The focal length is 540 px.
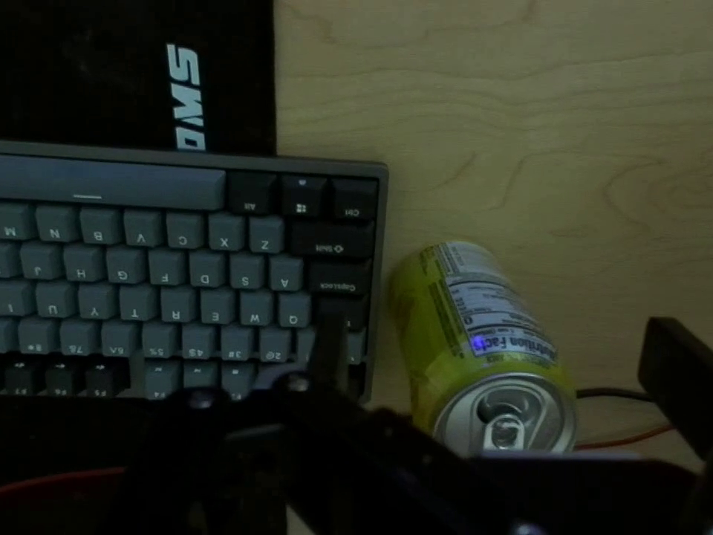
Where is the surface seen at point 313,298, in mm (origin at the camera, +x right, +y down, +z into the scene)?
(-22, 16, 289)

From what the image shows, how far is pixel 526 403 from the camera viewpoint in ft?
0.659

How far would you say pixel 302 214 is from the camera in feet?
0.891

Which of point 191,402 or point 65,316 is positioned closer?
point 191,402

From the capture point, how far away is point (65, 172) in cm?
26.2

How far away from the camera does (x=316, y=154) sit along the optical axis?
0.288 meters

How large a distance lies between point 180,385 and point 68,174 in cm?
11.9

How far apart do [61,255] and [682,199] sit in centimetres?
32.7

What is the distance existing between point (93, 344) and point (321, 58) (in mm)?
185

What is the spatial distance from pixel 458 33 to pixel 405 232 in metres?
0.105

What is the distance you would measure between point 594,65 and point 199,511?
27.2cm

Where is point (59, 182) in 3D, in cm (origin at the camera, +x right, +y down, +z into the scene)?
(-13.6, -3.9, 26.3)

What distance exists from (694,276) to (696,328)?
0.121ft

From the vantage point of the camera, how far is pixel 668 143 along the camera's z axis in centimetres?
28.0

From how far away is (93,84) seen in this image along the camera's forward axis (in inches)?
10.77

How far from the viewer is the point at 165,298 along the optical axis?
28.3 centimetres

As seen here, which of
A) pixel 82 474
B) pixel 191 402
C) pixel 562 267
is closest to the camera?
pixel 191 402

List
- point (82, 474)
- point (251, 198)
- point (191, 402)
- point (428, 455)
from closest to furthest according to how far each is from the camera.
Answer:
point (428, 455), point (191, 402), point (251, 198), point (82, 474)

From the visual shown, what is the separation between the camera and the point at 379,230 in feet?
0.943

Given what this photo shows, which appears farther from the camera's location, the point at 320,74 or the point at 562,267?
the point at 562,267

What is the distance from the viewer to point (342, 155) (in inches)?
11.32

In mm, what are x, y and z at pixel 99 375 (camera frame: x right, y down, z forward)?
(-132, 56, 292)

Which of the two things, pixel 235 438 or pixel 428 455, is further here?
pixel 235 438
